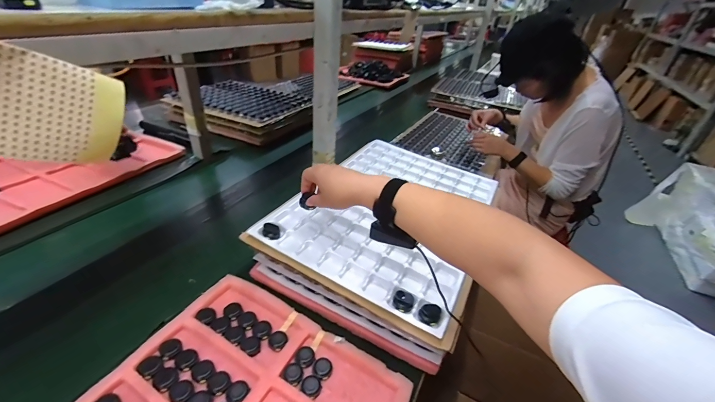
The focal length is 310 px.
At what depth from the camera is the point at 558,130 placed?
1002mm

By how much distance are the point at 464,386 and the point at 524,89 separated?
1067mm

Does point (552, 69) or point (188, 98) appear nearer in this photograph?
point (188, 98)

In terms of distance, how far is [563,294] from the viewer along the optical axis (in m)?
0.269

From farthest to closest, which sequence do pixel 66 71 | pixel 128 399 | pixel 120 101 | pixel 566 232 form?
pixel 566 232 → pixel 128 399 → pixel 120 101 → pixel 66 71

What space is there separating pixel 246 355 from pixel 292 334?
75 mm

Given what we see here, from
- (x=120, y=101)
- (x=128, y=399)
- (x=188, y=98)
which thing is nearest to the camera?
(x=120, y=101)

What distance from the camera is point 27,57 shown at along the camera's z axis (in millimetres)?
275

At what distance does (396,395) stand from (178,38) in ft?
1.845

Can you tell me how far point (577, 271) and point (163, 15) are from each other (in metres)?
0.510

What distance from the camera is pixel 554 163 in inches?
39.96

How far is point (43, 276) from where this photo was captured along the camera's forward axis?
1.104 m

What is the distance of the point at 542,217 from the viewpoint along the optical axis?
3.839 feet

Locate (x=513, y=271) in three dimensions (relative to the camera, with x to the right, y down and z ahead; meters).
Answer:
(0.154, 0.069, 0.308)

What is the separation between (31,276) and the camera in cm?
108.0

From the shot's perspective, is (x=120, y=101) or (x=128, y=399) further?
(x=128, y=399)

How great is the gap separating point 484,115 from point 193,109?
1025mm

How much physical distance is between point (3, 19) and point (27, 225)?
64.1cm

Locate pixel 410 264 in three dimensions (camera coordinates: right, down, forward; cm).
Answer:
(9.2, 10.8, 53.5)

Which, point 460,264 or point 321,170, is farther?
point 321,170

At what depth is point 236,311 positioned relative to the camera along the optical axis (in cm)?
53.6

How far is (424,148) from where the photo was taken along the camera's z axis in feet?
3.888

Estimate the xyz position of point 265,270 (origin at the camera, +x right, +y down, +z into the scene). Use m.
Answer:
(-0.174, 0.130, 0.585)
